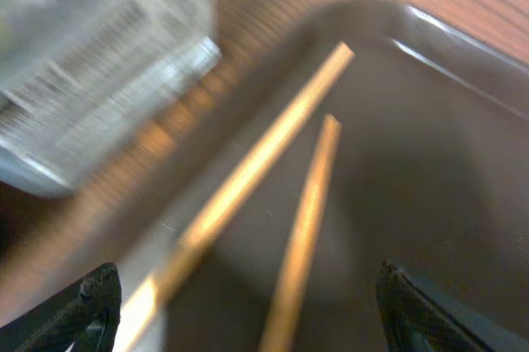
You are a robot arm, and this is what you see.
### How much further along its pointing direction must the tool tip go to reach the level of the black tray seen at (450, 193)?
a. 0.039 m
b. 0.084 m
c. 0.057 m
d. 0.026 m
c

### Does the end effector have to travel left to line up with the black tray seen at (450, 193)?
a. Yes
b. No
b

